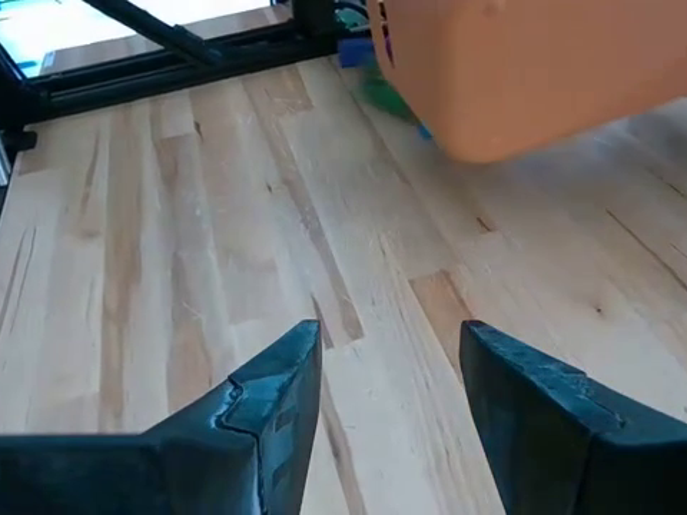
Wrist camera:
From the camera's point of view, how much farther is the point at x=251, y=136 than the point at x=146, y=342? In cm, please. 15.1 cm
Tell me which of the point at x=65, y=178 and the point at x=554, y=341 is more distant from the lens. the point at x=65, y=178
Depth of the point at x=249, y=105 from the viewer? In cm, please. 51.5 cm
Need depth of the point at x=647, y=328 from the camera. In cm, please. 29.8 cm
Estimate the distance between the camera and the point at x=90, y=152. In cm, please. 48.1 cm
